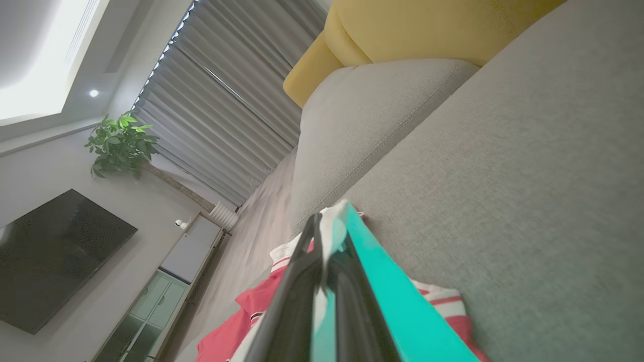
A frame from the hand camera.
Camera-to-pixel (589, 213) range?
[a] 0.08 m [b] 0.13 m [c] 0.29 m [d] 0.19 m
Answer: b
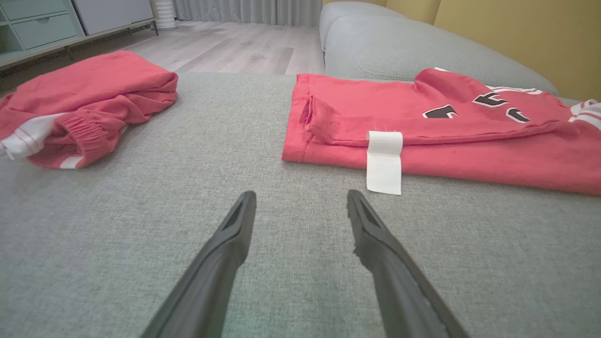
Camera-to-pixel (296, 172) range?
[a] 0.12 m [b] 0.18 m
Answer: b
